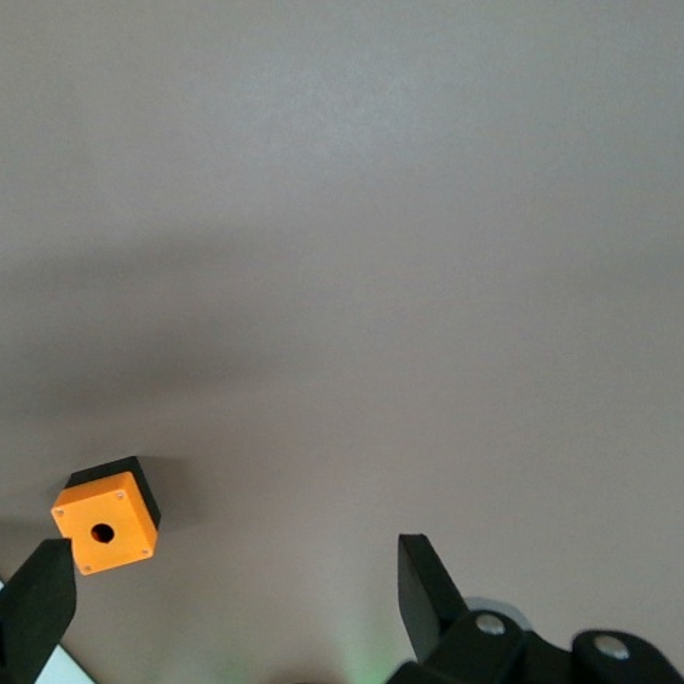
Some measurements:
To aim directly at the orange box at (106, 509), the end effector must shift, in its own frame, down.
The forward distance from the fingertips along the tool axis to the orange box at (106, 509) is 32.2 centimetres.
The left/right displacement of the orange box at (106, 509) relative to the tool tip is 13.7 centimetres left.
